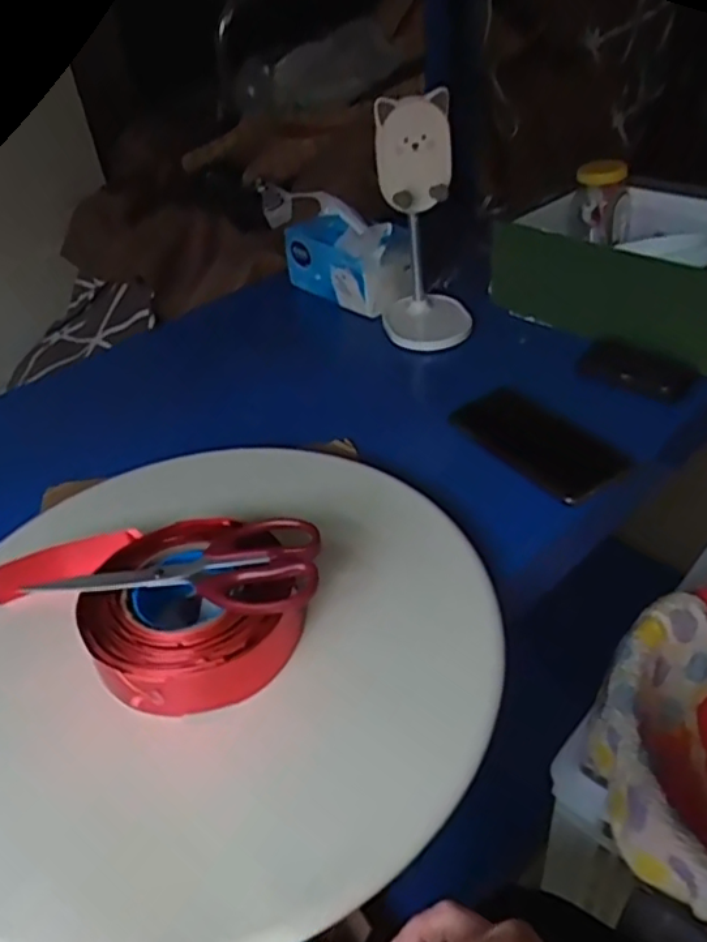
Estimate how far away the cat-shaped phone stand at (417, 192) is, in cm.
79.9
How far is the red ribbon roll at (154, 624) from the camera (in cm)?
49.6
